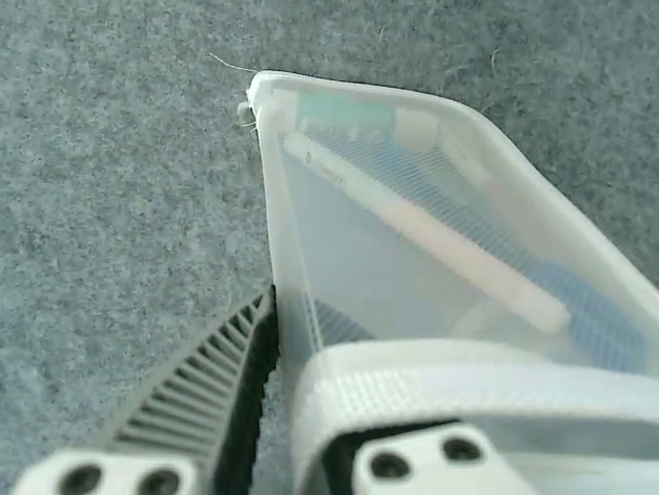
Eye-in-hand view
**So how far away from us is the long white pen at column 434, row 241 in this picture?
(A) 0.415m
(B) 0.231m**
B

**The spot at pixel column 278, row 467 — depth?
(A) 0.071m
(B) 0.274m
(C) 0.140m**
B

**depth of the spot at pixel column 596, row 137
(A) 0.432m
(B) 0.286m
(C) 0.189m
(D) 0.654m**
B

